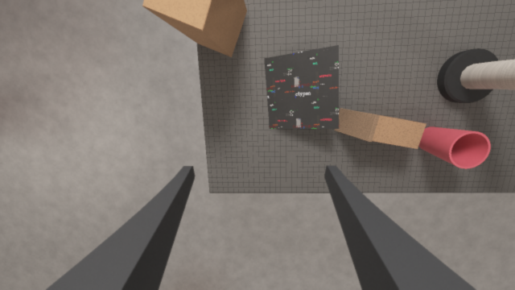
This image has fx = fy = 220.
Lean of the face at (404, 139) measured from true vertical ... 90°
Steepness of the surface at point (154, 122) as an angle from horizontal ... 0°
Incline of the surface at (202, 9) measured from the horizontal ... 0°
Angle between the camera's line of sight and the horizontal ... 76°
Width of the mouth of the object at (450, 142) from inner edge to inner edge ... 0.05 m
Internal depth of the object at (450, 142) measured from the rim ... 0.08 m
